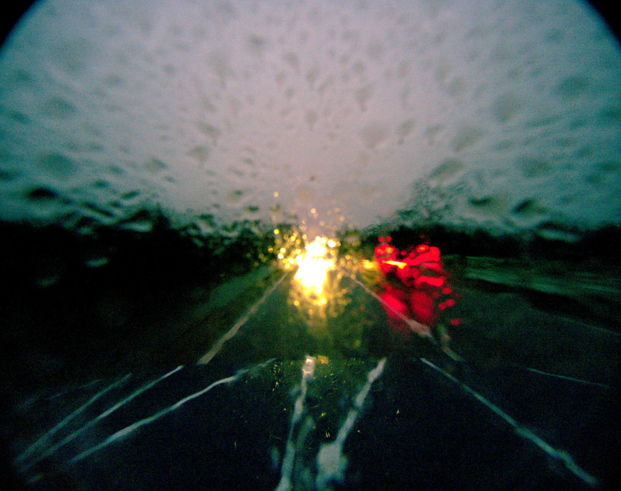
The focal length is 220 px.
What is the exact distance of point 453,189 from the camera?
82.6ft

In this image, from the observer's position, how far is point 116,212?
7361 millimetres

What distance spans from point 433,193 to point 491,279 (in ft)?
44.7

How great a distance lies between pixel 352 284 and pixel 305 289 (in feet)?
6.86

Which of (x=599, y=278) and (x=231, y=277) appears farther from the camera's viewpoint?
(x=599, y=278)

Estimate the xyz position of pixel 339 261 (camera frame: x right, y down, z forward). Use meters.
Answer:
(2.94, 1.46, 23.08)

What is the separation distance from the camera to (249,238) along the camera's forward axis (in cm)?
2371

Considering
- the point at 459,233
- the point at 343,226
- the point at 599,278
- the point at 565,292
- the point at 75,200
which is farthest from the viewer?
the point at 343,226

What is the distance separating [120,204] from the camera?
707 cm

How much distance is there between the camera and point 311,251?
29.4m

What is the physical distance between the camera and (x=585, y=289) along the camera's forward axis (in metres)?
12.3

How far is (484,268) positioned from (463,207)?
7084 millimetres

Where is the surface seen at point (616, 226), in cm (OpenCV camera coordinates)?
(4174, -288, 2986)

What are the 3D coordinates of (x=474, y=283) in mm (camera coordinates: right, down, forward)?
(9530, 2062, 12775)

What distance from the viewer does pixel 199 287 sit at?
35.0ft

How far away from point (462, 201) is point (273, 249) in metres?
27.0

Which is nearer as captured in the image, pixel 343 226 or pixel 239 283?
pixel 239 283

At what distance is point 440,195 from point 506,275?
12580mm

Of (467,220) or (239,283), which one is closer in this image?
(239,283)

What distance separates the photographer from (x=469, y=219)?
24.3 metres

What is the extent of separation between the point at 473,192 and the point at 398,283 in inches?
917

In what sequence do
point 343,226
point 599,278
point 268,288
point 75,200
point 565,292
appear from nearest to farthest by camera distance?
point 75,200 → point 268,288 → point 565,292 → point 599,278 → point 343,226

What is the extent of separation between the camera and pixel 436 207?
25.1 m
